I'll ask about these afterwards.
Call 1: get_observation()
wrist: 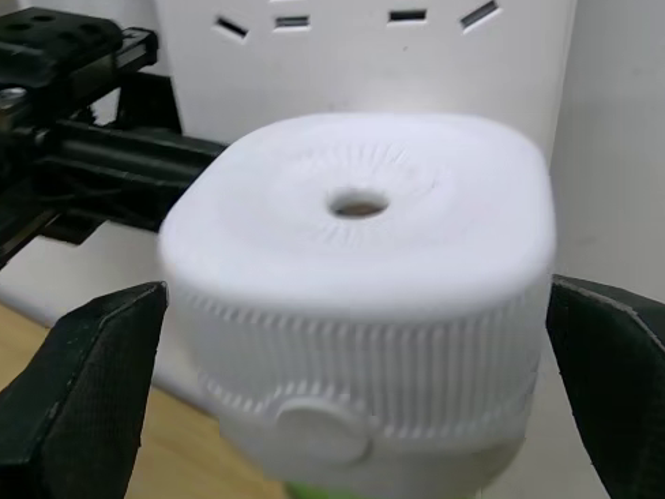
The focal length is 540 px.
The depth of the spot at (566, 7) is 4.2 in.
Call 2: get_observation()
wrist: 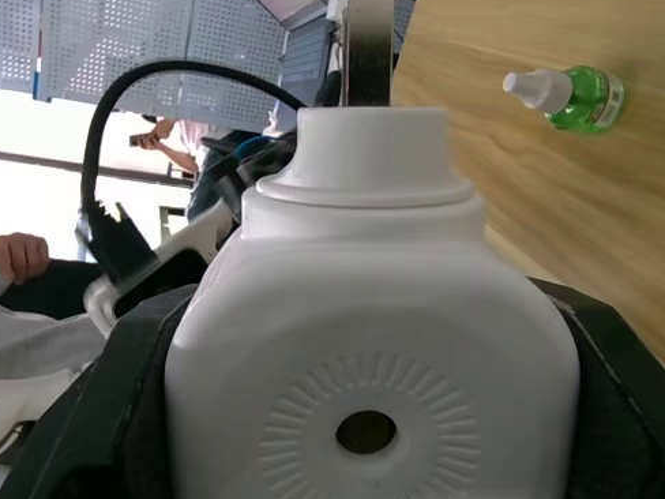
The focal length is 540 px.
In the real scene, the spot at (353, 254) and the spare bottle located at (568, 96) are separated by 13.5 in, point to point.
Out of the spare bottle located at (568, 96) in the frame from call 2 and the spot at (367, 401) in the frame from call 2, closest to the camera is the spot at (367, 401) in the frame from call 2.
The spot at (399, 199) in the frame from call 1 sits 3.5 in from the camera.
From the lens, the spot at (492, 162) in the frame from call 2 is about 18.7 in away.
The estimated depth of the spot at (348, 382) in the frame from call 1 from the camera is 2.9 in.
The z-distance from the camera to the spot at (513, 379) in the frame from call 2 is 2.7 in.
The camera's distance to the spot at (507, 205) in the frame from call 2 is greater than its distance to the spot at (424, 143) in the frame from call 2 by 15.0 in.
